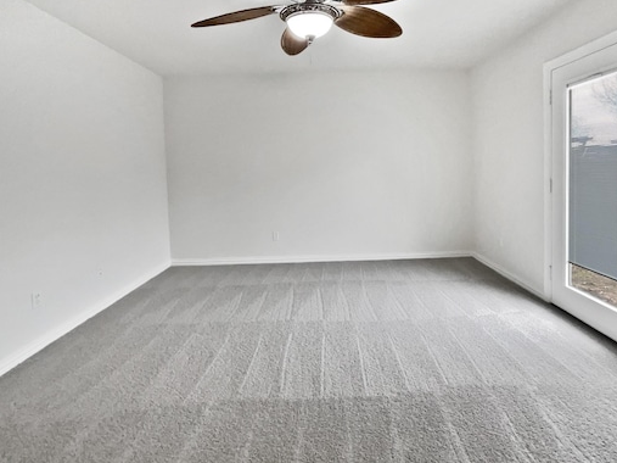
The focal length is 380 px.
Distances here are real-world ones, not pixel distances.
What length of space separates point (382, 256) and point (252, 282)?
73.3 inches

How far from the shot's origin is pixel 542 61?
10.6ft

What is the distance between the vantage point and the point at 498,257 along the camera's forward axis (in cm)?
437

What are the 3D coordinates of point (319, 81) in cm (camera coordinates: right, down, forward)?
(15, -199, 491)

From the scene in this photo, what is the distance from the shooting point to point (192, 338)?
9.49 ft

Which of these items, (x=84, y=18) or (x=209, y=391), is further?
(x=84, y=18)

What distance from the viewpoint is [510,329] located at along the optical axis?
2812 millimetres

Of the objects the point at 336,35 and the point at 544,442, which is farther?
the point at 336,35

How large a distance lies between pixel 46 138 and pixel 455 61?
169 inches

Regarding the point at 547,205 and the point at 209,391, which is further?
the point at 547,205

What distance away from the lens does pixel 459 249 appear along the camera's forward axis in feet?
16.8

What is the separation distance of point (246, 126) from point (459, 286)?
3302 mm

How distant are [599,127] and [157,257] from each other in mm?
4689

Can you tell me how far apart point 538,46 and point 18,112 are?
4211 millimetres

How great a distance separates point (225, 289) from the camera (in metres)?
4.08

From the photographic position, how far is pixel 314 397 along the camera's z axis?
6.74 feet

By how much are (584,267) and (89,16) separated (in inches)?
171

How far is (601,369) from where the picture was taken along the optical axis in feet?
7.23

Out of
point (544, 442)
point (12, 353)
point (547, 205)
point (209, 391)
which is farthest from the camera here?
point (547, 205)

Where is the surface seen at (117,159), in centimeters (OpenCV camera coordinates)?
(-195, -75, 390)

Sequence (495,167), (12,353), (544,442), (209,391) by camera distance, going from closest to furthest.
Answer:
(544,442) → (209,391) → (12,353) → (495,167)

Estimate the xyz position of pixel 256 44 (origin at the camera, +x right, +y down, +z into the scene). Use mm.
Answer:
(-518, -1868, 3726)

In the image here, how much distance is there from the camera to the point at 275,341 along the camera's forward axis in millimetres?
2770
